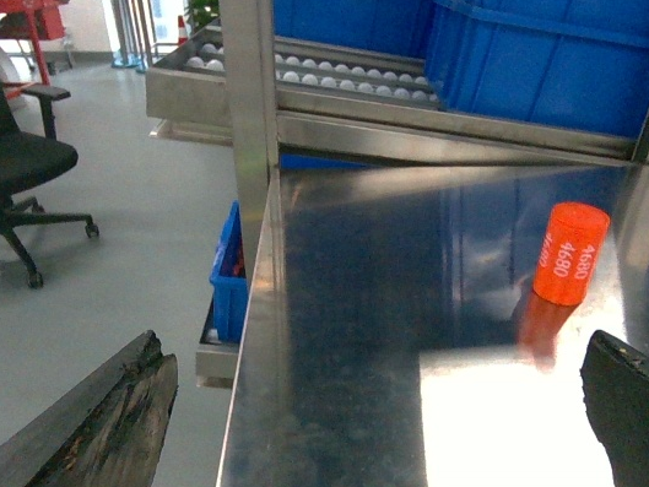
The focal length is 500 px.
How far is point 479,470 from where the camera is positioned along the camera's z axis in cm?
30.7

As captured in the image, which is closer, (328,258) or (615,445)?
(615,445)

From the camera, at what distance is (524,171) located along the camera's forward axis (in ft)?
2.394

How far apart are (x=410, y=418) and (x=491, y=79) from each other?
61.9 centimetres

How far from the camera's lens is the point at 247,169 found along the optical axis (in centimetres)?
73.3

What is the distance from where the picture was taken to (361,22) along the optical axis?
3.837ft

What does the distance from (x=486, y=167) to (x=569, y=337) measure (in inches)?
15.20

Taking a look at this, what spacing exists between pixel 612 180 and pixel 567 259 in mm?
362

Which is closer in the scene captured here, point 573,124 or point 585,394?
point 585,394

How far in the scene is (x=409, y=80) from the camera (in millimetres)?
1100

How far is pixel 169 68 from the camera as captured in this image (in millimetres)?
776

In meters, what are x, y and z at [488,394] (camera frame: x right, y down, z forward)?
(0.120, 0.111, 0.361)

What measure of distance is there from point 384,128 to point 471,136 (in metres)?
0.147

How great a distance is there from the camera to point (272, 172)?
728 millimetres

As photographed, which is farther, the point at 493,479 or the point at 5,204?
the point at 5,204

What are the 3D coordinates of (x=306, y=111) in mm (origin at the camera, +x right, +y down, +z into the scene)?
(-29, -203, 755)

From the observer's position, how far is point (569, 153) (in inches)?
30.34

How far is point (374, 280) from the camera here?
19.23 inches

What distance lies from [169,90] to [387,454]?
1.965 ft

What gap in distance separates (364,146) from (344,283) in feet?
1.061

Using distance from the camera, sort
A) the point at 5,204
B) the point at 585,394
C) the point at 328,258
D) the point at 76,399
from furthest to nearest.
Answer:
the point at 5,204 → the point at 328,258 → the point at 585,394 → the point at 76,399

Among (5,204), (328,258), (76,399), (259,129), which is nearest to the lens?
(76,399)

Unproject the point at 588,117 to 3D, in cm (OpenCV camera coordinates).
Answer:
(43.6, -21.0, 80.7)
